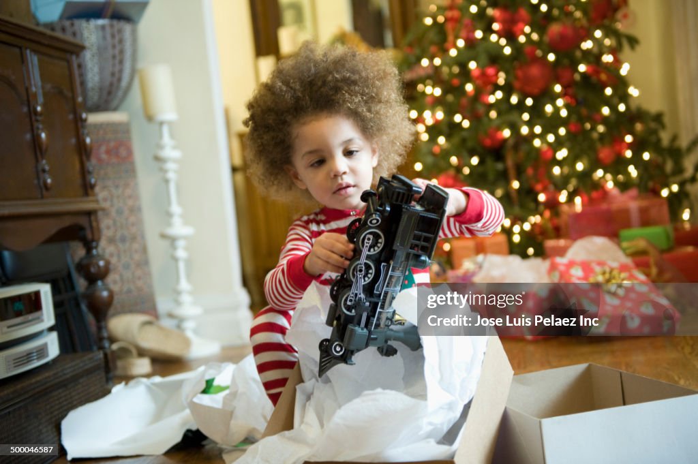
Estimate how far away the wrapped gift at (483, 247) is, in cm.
265.8
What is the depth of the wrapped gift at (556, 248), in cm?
245.5
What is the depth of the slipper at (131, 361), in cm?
227.0
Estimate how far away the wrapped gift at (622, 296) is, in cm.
194.8
